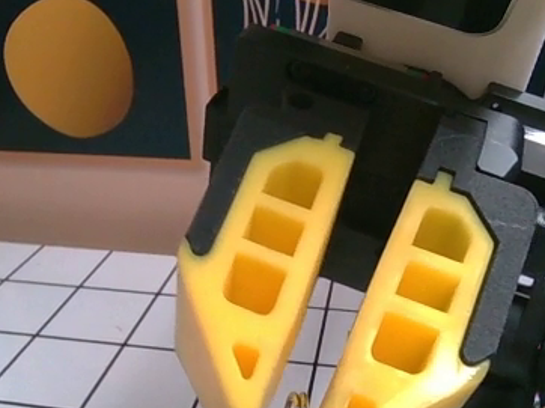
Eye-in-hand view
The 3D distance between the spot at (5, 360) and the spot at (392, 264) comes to 22.7 inches.
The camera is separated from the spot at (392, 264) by 4.6 inches.
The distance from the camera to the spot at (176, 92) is 30.5 inches.
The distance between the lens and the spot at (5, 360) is 23.3 inches.
